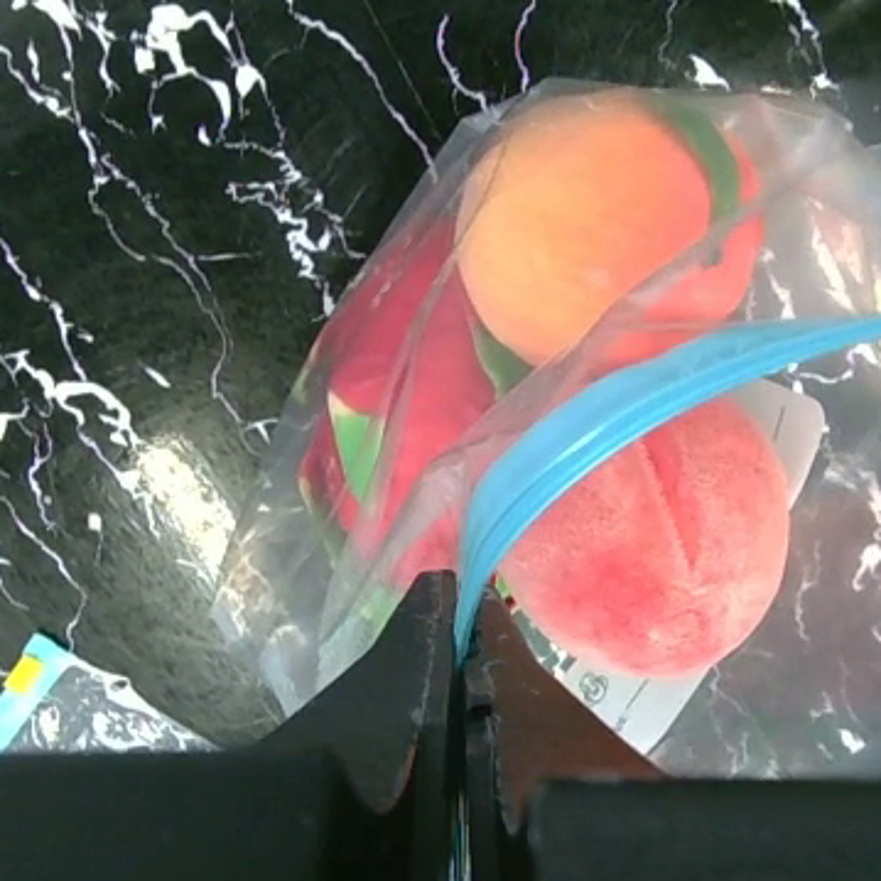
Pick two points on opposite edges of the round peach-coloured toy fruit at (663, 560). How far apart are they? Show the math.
Physical size ≈ 6.4 cm
Edge pixels: (555, 641), (781, 472)
Size in pixels = √((781 − 555)² + (641 − 472)²) = 282 px
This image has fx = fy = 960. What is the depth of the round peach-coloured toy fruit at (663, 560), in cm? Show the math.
Distance = focal length × physical size ÷ size in pixels = 960 × 6.4 ÷ 282 = 21.8 cm
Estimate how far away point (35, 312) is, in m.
0.334
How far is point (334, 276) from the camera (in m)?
0.344
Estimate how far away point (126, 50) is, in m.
0.319
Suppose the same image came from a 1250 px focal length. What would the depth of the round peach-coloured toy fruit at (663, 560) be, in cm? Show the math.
Distance = focal length × physical size ÷ size in pixels = 1250 × 6.4 ÷ 282 = 28.4 cm
